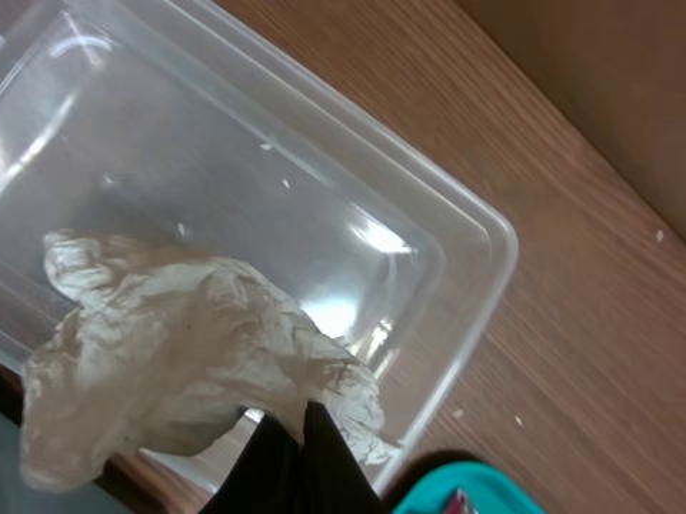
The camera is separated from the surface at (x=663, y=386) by 376 mm.
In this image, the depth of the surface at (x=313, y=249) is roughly 317 mm.
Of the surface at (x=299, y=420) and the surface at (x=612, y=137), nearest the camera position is the surface at (x=299, y=420).
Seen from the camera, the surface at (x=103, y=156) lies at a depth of 292 mm.
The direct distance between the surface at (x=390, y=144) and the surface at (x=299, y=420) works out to 168 mm.
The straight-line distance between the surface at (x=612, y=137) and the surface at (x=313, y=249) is 235 mm.
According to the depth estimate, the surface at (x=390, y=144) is 226 mm from the camera.
